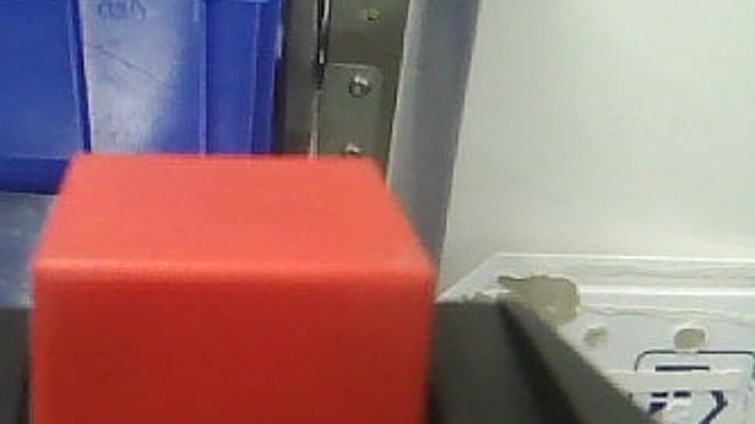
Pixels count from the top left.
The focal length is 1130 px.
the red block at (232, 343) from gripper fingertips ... 33 mm
